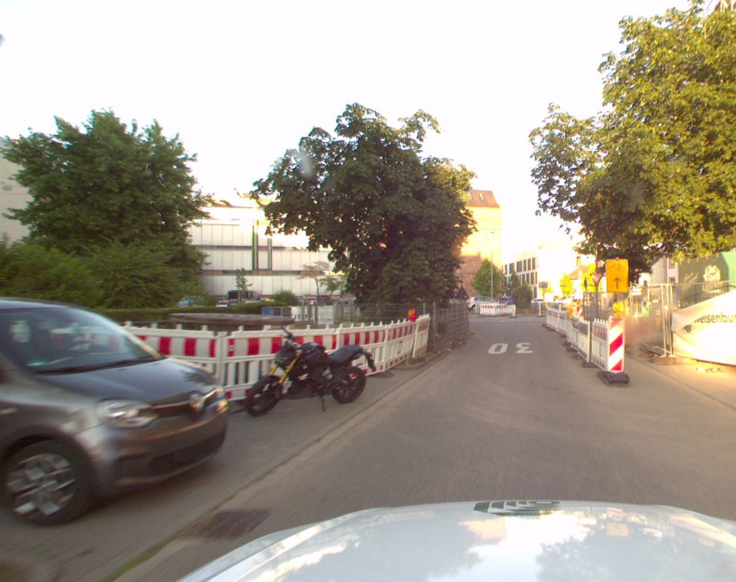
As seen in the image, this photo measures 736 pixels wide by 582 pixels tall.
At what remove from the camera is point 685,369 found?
402 inches

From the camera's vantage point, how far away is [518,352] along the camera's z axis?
15.2 metres

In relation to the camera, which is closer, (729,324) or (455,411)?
(455,411)

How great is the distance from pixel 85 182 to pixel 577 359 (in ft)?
85.9

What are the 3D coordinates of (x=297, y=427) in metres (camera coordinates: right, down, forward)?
(-0.77, 1.68, 6.96)

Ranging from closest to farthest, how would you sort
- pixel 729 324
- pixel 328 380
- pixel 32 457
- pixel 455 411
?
pixel 32 457 < pixel 455 411 < pixel 328 380 < pixel 729 324

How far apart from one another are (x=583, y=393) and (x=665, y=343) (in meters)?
8.68

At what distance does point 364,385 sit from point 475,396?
181 centimetres

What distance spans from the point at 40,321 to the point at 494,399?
551 cm

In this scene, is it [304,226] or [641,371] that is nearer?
[641,371]

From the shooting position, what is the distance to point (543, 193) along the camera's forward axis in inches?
647

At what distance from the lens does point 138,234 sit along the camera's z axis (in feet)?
104

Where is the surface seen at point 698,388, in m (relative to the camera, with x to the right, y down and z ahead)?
(5.79, 1.71, 8.05)

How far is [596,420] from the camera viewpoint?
20.2 feet

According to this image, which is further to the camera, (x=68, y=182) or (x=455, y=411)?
(x=68, y=182)

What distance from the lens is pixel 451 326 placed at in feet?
62.4

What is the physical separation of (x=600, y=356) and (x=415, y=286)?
6.81 meters

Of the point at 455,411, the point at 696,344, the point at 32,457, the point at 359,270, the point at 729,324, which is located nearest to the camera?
the point at 32,457

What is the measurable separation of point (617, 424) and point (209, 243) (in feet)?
284

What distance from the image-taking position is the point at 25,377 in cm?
458

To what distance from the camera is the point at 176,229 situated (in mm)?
32484

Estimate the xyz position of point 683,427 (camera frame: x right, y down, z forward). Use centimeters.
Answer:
(379, 163, 556)

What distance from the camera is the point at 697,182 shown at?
15.0m
